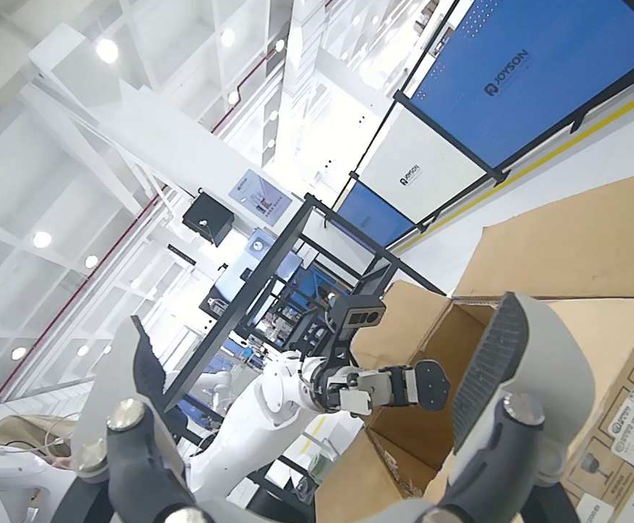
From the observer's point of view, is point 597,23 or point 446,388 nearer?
point 446,388

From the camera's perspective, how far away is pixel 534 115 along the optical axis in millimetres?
2435

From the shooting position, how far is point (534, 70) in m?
2.17

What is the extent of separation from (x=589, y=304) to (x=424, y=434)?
12.39 inches

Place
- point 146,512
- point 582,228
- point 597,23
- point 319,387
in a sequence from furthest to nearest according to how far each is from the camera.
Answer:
point 597,23 > point 319,387 > point 582,228 > point 146,512

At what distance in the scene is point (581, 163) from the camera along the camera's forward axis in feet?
6.58

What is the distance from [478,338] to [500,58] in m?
2.44

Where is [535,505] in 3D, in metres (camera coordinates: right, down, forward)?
(0.049, 0.055, 0.072)

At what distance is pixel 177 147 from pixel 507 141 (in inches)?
120.49

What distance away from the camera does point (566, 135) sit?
241.9 cm

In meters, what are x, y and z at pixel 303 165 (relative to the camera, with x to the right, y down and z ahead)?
(-0.276, -1.539, 6.068)

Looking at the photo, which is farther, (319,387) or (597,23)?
(597,23)

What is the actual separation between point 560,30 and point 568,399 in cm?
262.4

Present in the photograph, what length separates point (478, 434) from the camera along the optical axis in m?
0.07

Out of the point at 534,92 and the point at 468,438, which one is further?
the point at 534,92

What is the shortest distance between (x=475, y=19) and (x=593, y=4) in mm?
654

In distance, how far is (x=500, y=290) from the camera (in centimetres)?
40.4

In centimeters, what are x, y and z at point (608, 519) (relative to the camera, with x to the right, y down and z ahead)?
(18.8, 16.7, 20.0)

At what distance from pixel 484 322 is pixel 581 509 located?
318mm

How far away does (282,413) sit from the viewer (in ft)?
1.67

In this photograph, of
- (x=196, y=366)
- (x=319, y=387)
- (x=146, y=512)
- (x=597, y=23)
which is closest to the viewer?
(x=146, y=512)

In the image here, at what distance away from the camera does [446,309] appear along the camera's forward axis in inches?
20.32

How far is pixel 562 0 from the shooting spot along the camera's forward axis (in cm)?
178.7
